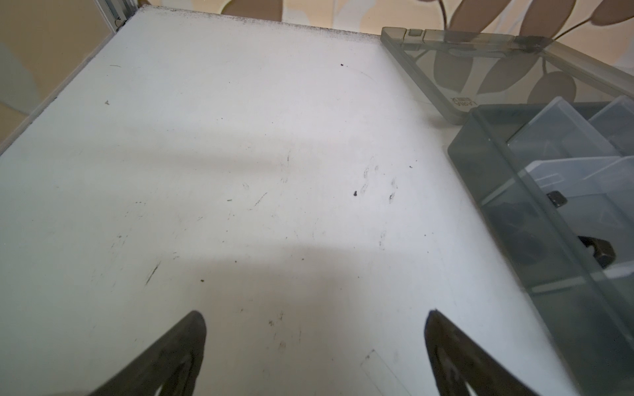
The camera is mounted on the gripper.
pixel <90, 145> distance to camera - 18.7 cm
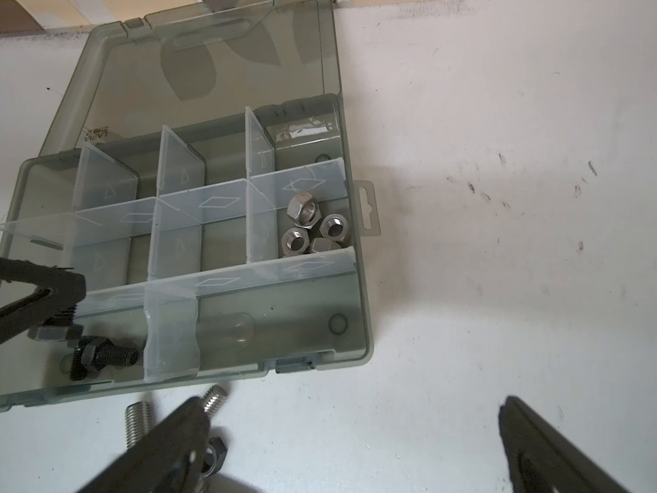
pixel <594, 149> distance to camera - 23.7 cm
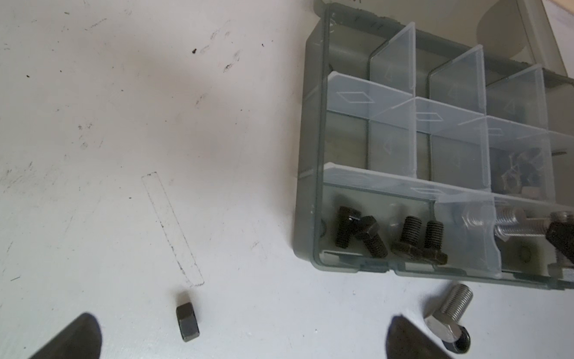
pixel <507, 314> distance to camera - 33.0 cm
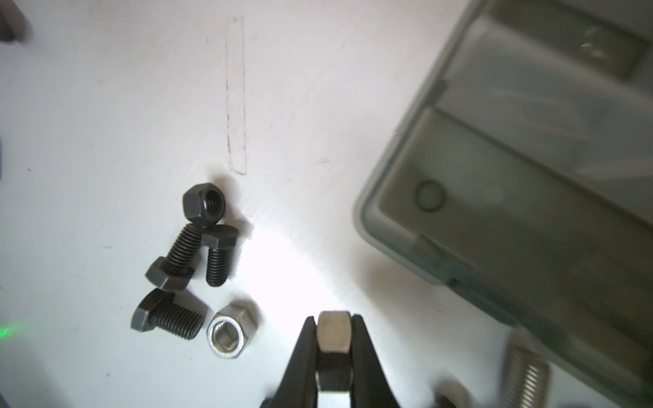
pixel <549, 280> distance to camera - 11.0 cm
